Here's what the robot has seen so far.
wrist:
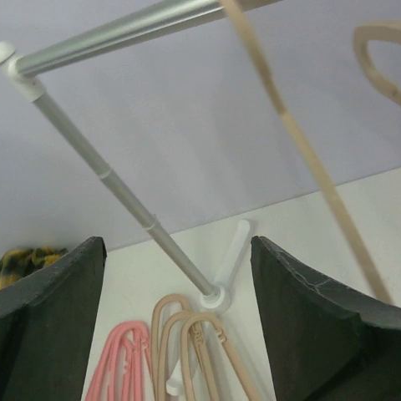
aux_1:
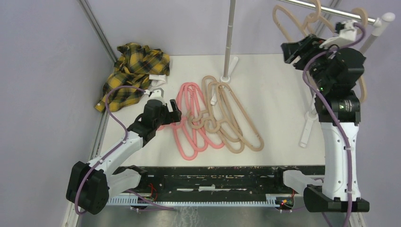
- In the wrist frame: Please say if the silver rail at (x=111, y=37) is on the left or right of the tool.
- Left
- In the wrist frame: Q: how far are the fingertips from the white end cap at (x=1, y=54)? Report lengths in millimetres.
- Around 320 mm
